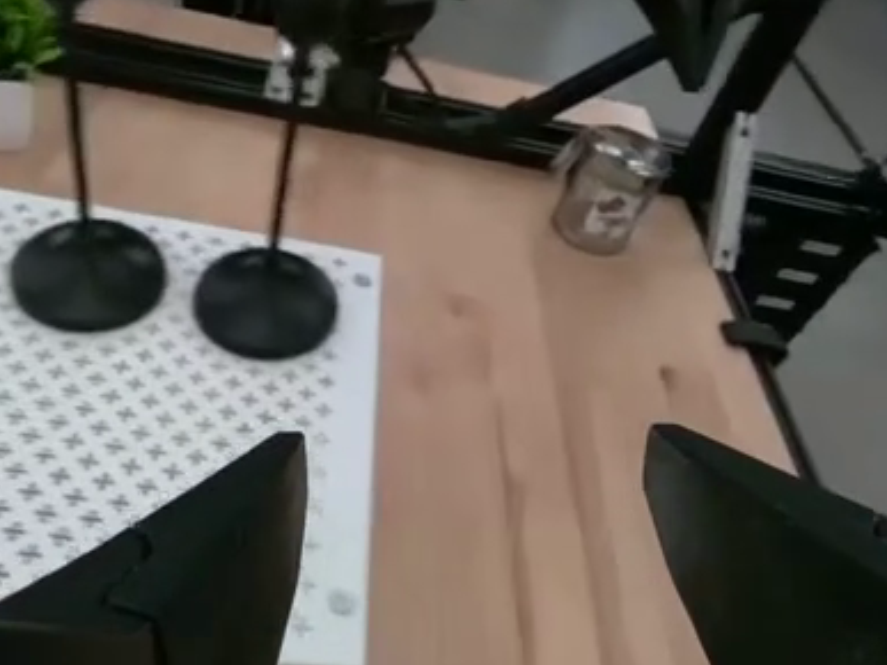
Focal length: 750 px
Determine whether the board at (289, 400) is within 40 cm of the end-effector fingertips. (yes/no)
yes
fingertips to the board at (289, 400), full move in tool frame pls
left: 6.0 cm, then down: 8.5 cm, then forward: 19.5 cm
